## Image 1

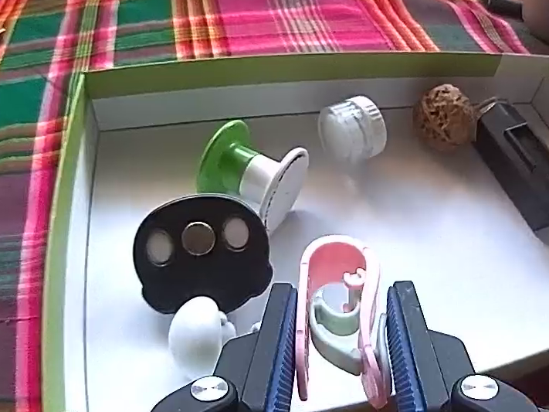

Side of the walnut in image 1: right.
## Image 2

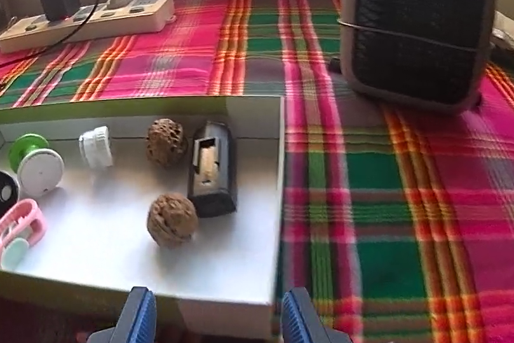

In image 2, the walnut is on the left.
